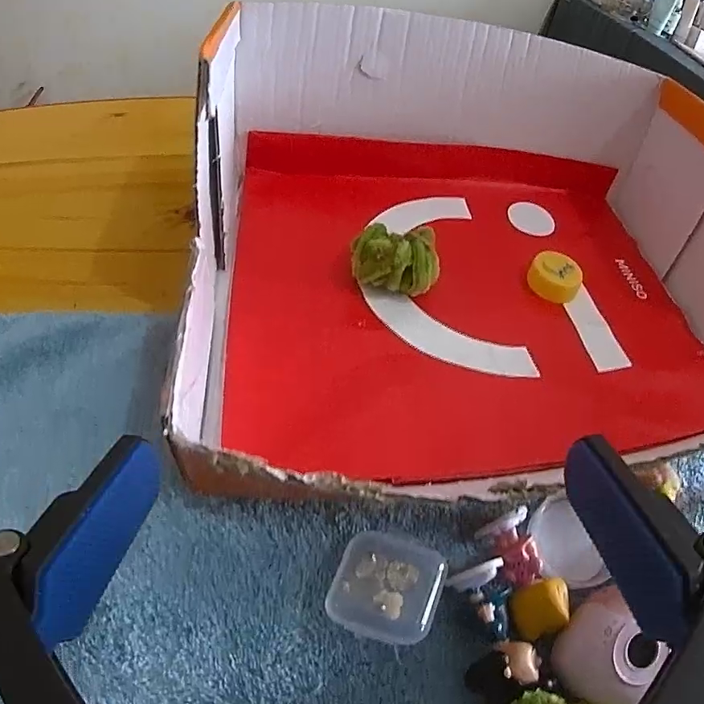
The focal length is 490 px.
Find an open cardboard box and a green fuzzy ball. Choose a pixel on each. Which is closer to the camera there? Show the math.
Open cardboard box: at (440, 79), depth ≈ 26.4 cm
Green fuzzy ball: at (394, 259), depth ≈ 21.7 cm
Depths: 21.7 < 26.4
Closer to the camera: green fuzzy ball
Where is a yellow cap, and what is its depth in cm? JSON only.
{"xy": [553, 274], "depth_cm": 24.4}
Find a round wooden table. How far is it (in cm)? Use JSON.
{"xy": [22, 215], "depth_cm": 25.0}
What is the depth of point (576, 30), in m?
1.017
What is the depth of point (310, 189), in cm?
28.3
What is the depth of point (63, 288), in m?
0.217
